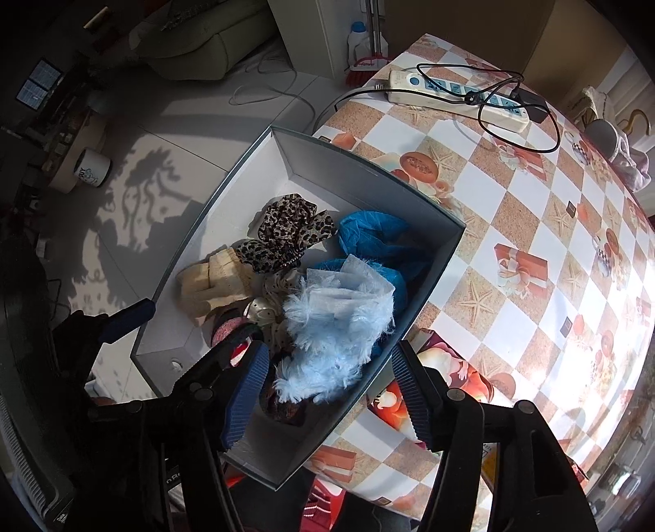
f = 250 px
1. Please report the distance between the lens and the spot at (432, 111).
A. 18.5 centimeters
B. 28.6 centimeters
B.
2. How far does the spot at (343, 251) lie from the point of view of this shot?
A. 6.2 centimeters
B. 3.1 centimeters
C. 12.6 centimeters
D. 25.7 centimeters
D.
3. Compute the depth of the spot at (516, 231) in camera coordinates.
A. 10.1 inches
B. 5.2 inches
A.
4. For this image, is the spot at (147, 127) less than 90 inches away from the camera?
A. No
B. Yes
B.
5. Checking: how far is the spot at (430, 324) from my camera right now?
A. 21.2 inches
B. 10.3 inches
B.
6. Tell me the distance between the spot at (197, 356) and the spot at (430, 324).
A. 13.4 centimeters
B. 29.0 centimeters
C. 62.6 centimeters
B.
